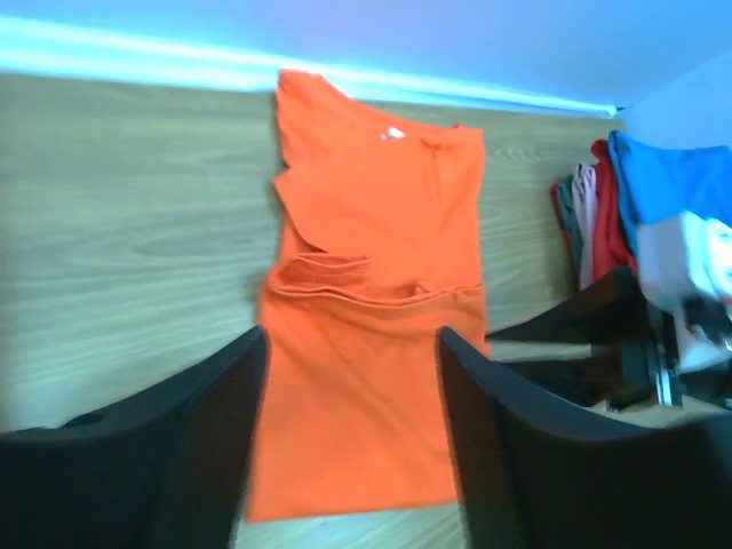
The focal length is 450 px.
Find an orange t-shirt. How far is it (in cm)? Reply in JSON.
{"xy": [378, 268], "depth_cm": 40.8}
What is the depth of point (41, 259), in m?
0.294
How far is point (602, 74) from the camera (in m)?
0.622
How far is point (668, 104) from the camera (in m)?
0.720
